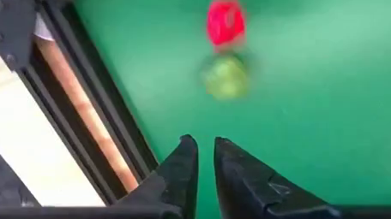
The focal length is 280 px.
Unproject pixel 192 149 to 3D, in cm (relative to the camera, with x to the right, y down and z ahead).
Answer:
(-0.1, 1.3, 9.4)

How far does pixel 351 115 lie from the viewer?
9.04 inches

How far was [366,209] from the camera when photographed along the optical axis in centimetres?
3.7

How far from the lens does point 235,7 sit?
7.80 inches

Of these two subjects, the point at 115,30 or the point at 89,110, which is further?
the point at 89,110

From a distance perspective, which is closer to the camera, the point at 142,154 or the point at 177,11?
the point at 177,11

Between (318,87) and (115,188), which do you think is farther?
(115,188)

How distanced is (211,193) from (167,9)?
190 millimetres

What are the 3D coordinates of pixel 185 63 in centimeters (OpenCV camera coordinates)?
(-0.9, -3.8, 22.9)

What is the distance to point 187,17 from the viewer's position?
0.21 m

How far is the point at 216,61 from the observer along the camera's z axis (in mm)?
223

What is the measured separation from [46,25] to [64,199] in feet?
0.74

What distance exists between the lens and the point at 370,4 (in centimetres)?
18.8

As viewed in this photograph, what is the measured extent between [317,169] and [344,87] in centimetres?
8.3

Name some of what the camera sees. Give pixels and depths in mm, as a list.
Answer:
- black frame rail [103,98]: 237 mm

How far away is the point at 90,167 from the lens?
0.925 ft

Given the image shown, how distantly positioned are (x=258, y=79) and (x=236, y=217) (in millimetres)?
160

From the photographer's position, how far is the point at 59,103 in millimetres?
254
